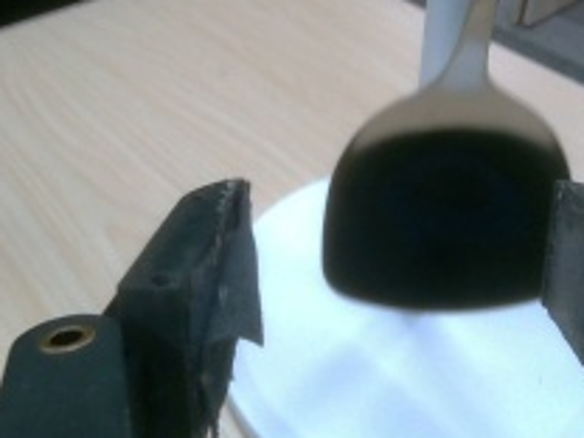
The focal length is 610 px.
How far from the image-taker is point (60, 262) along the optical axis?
36.2 cm

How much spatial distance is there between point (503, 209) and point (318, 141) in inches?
9.97

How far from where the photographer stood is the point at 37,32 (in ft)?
1.791

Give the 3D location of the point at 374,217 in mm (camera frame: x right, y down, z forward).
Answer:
(26, -1, 189)

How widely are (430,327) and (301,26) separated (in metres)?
0.330

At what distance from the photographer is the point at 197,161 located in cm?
41.7

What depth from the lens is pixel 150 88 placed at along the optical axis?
0.479 metres

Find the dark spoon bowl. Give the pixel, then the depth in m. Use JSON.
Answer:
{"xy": [442, 226], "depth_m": 0.188}

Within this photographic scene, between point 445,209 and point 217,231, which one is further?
point 445,209

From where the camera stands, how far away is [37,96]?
0.476 meters

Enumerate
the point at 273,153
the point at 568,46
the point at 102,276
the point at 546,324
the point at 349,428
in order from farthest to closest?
the point at 568,46
the point at 273,153
the point at 102,276
the point at 546,324
the point at 349,428

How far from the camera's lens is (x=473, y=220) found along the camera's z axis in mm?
185

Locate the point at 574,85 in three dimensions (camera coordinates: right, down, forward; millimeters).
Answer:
(226, -107, 466)

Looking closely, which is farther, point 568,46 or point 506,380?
point 568,46

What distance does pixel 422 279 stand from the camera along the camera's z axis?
199 mm

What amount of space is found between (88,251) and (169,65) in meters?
0.198

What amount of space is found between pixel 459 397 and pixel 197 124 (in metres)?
0.265

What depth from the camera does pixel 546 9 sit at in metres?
1.849
